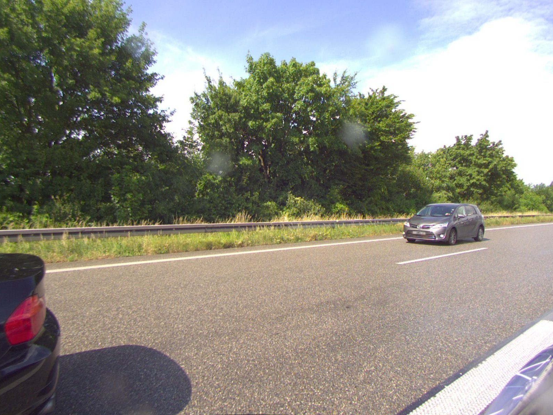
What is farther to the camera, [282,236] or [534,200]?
[534,200]

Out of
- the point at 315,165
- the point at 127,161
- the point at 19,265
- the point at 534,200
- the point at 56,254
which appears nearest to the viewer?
the point at 19,265

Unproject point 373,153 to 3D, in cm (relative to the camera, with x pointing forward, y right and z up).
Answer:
(2339, 642, 346)

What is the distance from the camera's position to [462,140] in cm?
3878

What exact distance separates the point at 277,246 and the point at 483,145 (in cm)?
3340

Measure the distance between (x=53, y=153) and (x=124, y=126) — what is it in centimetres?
275

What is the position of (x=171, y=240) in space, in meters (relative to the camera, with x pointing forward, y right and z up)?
(10.48, -3.25, -0.98)

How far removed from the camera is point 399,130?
22.2 metres

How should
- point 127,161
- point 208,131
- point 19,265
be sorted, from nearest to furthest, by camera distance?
point 19,265 < point 127,161 < point 208,131

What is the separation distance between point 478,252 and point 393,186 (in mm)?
15023

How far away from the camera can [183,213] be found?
48.9 feet

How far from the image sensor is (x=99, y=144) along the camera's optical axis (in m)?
14.7

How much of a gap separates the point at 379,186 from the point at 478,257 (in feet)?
47.1

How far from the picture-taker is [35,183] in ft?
38.0

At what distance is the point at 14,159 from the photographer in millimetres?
11060

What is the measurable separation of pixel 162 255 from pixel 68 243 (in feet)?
8.12

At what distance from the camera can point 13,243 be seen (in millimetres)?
8136

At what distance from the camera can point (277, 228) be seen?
14.0 meters

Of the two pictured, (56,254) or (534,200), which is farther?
(534,200)

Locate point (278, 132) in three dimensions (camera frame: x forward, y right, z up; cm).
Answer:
(1784, 9, 374)

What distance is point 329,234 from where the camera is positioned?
15350mm

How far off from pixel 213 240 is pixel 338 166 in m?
12.2

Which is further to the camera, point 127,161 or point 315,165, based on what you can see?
point 315,165
